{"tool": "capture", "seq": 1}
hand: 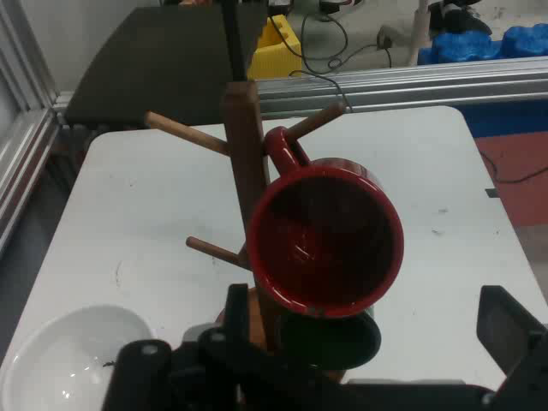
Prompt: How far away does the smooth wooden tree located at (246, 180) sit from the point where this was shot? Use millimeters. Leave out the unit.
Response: 358

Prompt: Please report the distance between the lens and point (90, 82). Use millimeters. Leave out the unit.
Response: 1034

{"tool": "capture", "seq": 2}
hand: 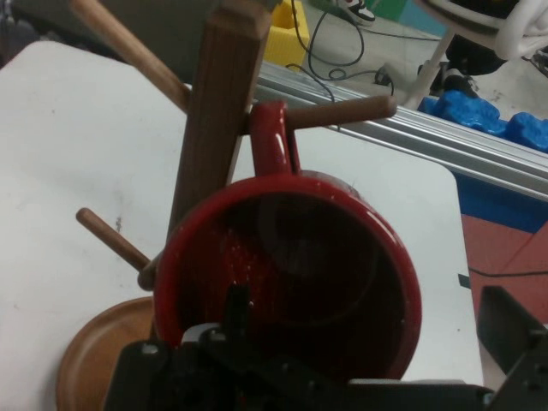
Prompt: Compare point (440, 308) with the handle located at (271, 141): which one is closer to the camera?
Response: handle located at (271, 141)

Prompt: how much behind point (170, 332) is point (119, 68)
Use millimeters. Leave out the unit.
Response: 521

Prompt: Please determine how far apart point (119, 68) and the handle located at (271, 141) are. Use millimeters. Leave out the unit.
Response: 576

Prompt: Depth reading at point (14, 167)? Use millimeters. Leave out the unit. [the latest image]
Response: 538

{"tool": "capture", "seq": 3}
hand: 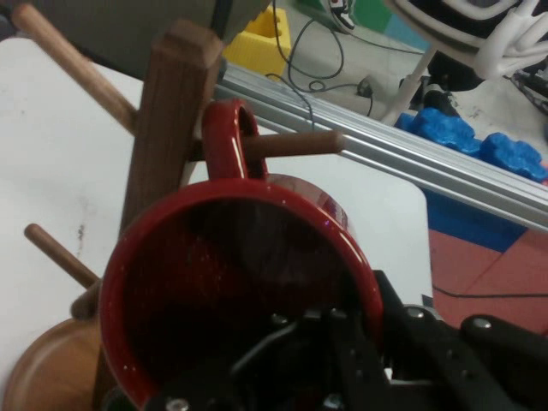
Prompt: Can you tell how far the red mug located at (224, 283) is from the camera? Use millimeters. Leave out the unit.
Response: 209

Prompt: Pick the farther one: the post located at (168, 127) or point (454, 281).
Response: point (454, 281)

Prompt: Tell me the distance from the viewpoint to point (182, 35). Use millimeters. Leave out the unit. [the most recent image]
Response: 177

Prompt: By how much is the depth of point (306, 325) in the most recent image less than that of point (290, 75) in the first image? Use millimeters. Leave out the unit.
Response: 915

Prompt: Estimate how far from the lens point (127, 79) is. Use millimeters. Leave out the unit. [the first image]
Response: 1029

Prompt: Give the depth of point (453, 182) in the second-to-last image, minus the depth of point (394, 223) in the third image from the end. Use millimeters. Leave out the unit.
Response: 400

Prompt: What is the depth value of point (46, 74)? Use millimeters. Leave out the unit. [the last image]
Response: 663

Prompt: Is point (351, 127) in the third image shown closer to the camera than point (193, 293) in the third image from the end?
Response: No

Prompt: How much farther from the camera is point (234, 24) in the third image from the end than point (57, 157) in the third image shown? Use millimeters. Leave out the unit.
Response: 237

